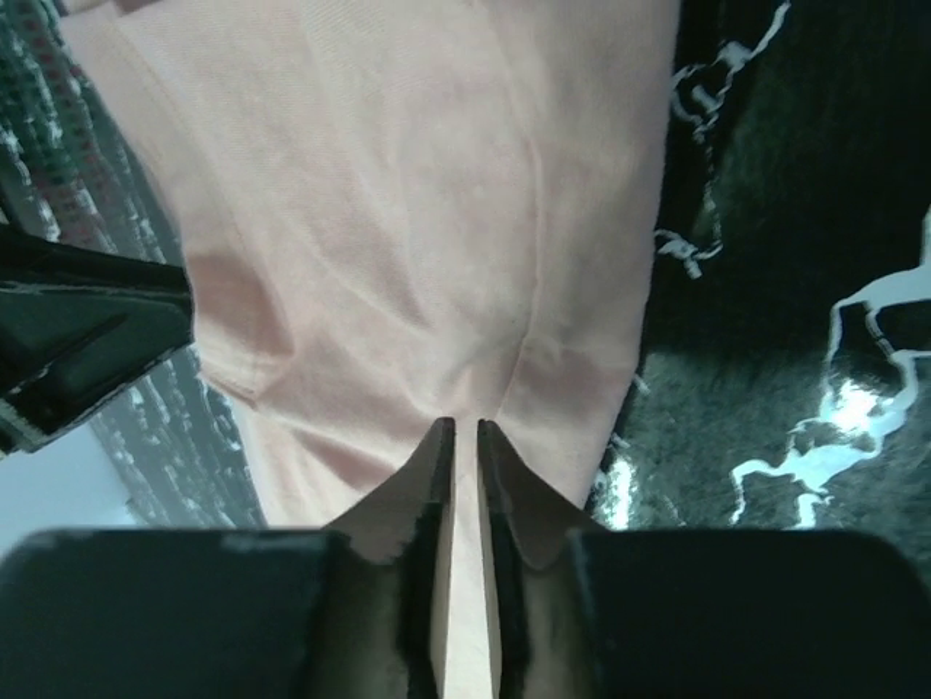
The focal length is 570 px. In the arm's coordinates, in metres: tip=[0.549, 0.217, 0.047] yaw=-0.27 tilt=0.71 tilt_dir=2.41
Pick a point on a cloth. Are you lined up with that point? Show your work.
Cloth: at (409, 188)
Going straight down, the gripper lands at: (490, 407)
Error right in the picture ≈ -0.014 m
Error up in the picture ≈ 0.061 m
Picture right, in the arm's axes = (cos(yaw), sin(yaw)) = (cos(-0.27), sin(-0.27)) = (0.964, -0.267)
Picture up, in the arm's axes = (-sin(yaw), cos(yaw)) = (0.267, 0.964)
Move = error right × picture right + error up × picture up = -0.014 × (0.964, -0.267) + 0.061 × (0.267, 0.964) = (0.003, 0.063) m
Target = tip + move = (0.549, 0.217) + (0.003, 0.063) = (0.552, 0.280) m
Distance to move = √(0.003² + 0.063²) = 0.063 m
Lined up (within 0.02 m)? 0.063 ≥ 0.02, so no
